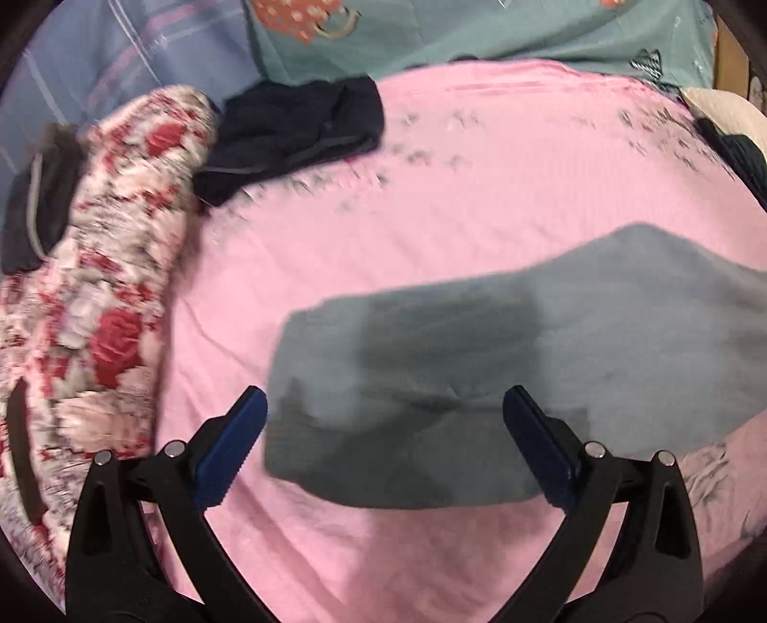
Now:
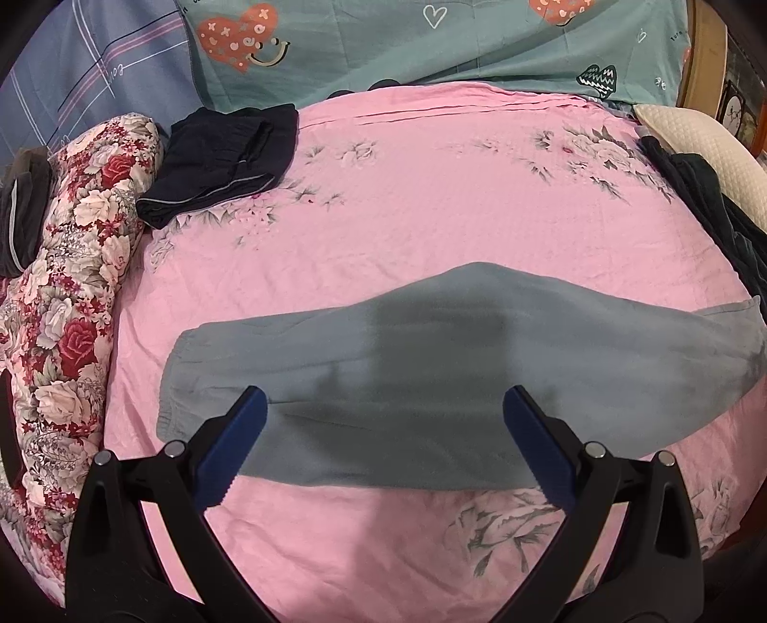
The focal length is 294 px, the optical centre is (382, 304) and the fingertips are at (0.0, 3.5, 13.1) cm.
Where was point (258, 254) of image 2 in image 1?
[379, 218]
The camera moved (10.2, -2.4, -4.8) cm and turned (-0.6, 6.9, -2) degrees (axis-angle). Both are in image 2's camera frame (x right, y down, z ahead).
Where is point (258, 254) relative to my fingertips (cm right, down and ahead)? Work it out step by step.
In image 1: (379, 218)
Lens distortion: too large to triangulate
Depth ~ 28.9 cm
Right of the camera ~ -13.2 cm
Down from the camera ~ -5.3 cm
Offset = (right, down, depth) - fingertips = (-13.2, -5.3, 28.9) - (0.0, 3.5, 13.1) = (-13.2, -8.8, 15.8) cm
Between the fingers? no
